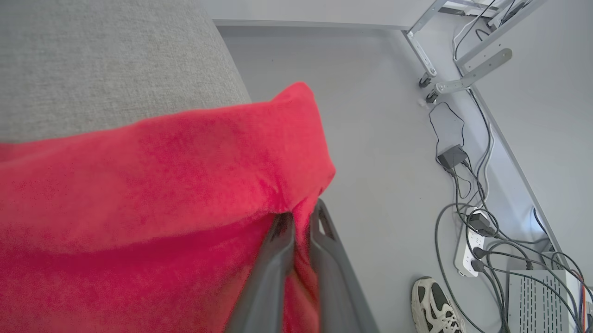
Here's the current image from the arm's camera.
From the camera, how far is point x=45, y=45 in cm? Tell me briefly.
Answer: The distance between the lens and point x=45, y=45 is 14.4 cm.
